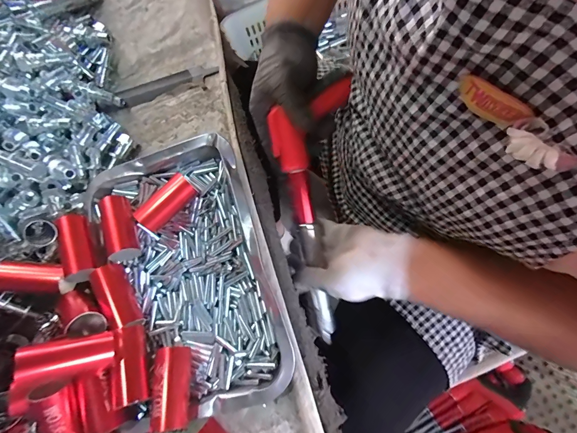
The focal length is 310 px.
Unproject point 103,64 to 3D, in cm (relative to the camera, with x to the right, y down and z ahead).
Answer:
(-23.8, -19.5, 39.5)

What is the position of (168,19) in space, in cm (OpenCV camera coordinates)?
(-16.0, -26.3, 41.0)

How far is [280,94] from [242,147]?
7.3 centimetres

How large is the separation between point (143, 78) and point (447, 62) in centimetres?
37.2

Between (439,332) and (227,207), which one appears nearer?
(227,207)

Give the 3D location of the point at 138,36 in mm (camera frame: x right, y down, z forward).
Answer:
(-201, -241, 411)

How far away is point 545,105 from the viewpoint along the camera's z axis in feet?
0.51

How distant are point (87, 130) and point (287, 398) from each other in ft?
1.17

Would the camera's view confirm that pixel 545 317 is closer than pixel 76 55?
Yes

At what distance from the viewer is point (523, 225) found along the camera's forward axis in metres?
0.20

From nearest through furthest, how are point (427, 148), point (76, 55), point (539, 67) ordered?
point (539, 67) < point (427, 148) < point (76, 55)

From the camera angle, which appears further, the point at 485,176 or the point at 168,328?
the point at 168,328

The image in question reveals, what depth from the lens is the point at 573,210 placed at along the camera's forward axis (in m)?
0.16

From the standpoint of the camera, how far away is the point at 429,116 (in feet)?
0.68

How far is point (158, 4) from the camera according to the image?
0.42m

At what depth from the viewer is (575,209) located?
16.3cm

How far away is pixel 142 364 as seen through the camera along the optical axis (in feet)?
0.86

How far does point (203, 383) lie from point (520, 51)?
326mm

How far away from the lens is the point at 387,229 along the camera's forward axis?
38.4cm

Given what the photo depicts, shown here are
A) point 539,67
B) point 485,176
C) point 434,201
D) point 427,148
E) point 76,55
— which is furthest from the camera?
point 76,55

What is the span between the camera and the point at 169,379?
0.835 feet

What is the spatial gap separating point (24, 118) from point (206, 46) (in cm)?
22.4

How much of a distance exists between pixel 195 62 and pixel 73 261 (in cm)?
27.0
